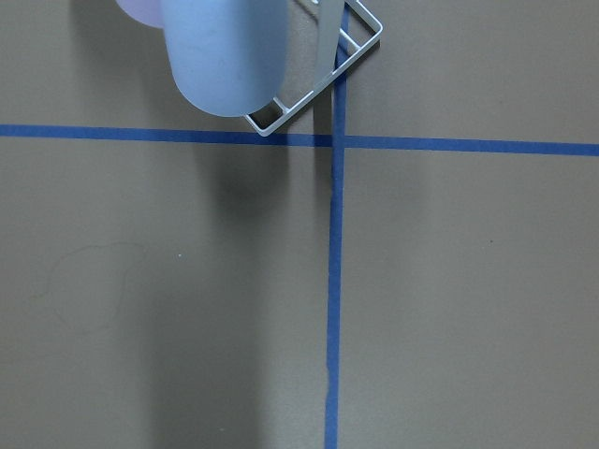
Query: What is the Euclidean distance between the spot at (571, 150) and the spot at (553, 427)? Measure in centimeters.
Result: ~22.6 cm
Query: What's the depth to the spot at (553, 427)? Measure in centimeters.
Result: ~34.2 cm
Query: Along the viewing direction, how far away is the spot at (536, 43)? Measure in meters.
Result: ~0.364 m
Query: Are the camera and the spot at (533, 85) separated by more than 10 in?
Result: yes
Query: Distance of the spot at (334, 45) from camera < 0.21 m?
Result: no
